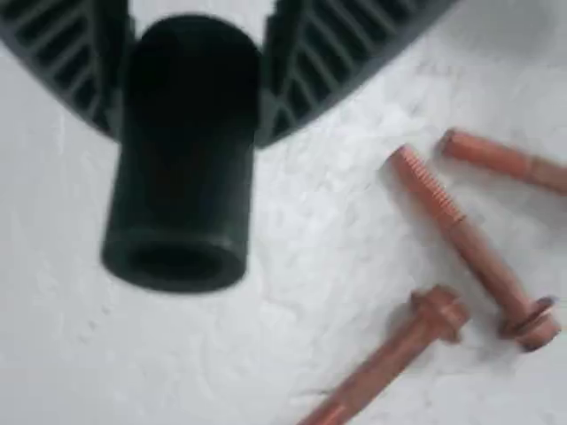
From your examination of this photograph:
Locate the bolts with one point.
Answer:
(469, 243)

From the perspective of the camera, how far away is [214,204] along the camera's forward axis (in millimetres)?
94

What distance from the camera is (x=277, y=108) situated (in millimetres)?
104

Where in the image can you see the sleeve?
(177, 168)

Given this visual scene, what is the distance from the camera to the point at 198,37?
0.106 meters

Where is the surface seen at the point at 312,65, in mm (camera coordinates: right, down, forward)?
(8, -31, 89)

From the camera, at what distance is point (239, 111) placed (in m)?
0.105

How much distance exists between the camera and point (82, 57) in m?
0.093

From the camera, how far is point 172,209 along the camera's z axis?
8.9 centimetres

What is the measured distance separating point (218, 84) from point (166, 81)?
1.3cm

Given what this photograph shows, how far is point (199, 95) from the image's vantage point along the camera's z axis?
102 mm

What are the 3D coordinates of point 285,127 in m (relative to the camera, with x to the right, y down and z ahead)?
(0.002, -0.022, 0.111)

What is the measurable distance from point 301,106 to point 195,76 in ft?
0.093

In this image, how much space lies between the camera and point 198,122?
9.7cm

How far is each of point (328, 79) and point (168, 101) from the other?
0.040 meters

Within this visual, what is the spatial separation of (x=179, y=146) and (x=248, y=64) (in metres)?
0.033
